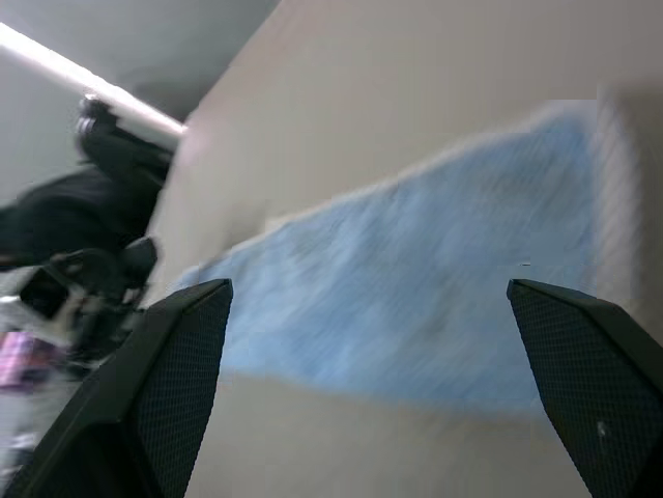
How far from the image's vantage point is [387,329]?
0.639ft

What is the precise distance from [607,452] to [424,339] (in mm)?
110

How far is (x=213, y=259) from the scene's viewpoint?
402 millimetres

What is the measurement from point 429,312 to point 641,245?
3.15 inches

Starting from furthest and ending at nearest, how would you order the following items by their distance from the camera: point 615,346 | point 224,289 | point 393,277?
1. point 393,277
2. point 224,289
3. point 615,346

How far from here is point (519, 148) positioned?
0.563ft

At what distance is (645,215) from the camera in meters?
0.13

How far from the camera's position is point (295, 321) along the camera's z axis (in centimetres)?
25.3

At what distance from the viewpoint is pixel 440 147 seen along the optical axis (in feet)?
0.68

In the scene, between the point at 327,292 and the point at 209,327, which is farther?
the point at 327,292

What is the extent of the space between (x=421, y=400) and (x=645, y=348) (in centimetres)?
11.3

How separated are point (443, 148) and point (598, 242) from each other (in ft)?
0.30

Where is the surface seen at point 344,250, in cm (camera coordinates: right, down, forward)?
(1.1, 0.1, 23.9)

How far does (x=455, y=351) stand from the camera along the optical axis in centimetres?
16.3

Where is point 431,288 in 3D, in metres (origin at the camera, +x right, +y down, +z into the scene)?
(0.047, 0.018, 0.183)

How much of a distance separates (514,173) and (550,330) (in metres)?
0.10

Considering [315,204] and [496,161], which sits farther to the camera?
[315,204]

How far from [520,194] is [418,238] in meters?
0.05

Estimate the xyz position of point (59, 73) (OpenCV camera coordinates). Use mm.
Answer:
(-604, -396, 923)

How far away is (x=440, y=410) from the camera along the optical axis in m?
0.16

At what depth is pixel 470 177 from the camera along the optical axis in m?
0.19

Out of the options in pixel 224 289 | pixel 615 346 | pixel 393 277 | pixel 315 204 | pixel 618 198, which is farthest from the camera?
pixel 315 204

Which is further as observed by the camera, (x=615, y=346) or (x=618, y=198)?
(x=618, y=198)
